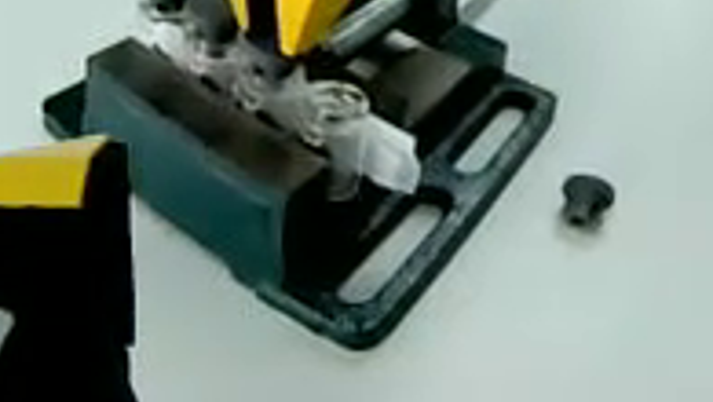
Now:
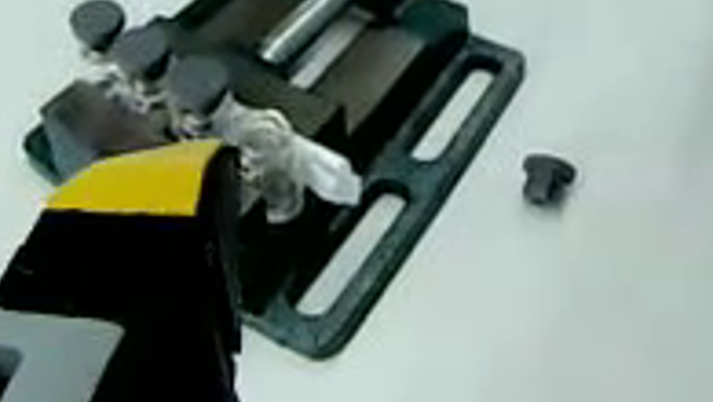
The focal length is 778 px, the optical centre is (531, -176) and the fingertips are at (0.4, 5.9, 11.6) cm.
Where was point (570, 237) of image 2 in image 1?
[607, 257]
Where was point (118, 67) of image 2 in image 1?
[183, 27]
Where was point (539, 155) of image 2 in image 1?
[583, 175]
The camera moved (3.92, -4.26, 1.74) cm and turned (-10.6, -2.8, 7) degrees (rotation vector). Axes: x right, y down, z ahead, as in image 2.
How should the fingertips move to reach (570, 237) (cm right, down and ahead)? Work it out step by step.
Match in image 1: (607, 257)
Lens distortion: large, but it has little effect on this depth
Corrected for the turn = (607, 257) rotated by (10.6, 2.8, -7) degrees = (678, 73)
Shift in y = 73 − 237 = -164 px
Pixels from centre = 73 − (-176) = 249 px
Depth = (focal length × move down − pixels from centre × move ahead) / shift = (778 × (-4.26) − 249 × 1.74) / (-164) = (-3314.28 − 433.26) / (-164) = -3747.54 / (-164) = 22.9 cm
Right of the camera ≈ 1.3 cm
Down from the camera ≈ 13.6 cm
Offset = (right, down, depth) − fingertips = (1.3, 13.6, 22.9) − (0.4, 5.9, 11.6) = (0.9, 7.7, 11.3) cm
Between the fingers? no
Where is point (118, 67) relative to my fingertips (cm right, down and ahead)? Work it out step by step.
Match in image 1: (183, 27)
Lens distortion: too large to triangulate
Estimated depth ≈ 19.7 cm
Right of the camera ≈ -12.1 cm
Down from the camera ≈ 7.2 cm
Offset = (right, down, depth) − fingertips = (-12.1, 7.2, 19.7) − (0.4, 5.9, 11.6) = (-12.5, 1.3, 8.1) cm
Between the fingers? no
